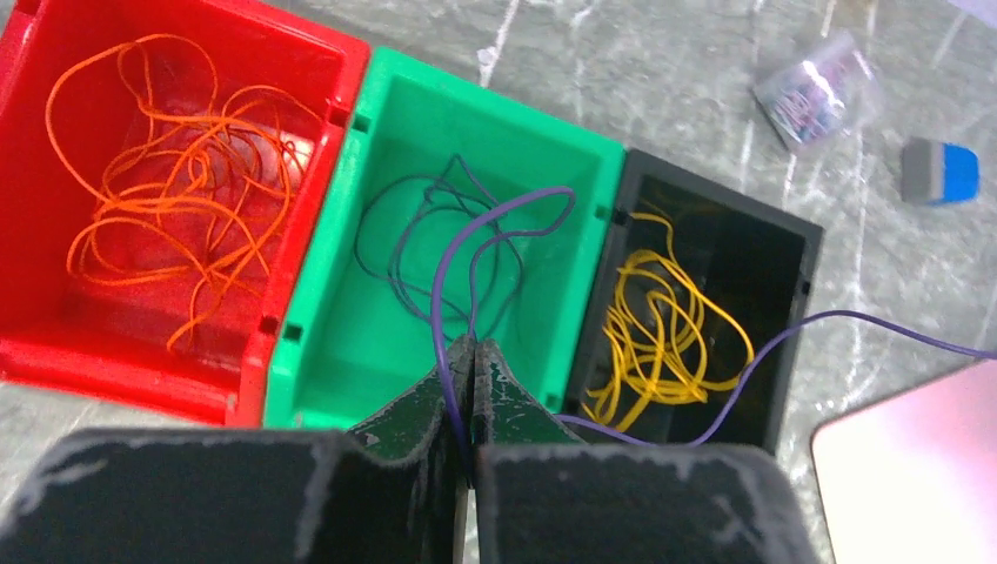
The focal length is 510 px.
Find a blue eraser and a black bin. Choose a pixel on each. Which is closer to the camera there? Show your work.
Blue eraser: at (939, 165), depth ~ 36.5 cm
Black bin: at (745, 246), depth ~ 29.5 cm
Depths: 29.5 < 36.5
Closer to the camera: black bin
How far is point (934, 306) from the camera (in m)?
0.388
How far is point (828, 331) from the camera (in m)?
0.361
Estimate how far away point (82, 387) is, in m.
0.218
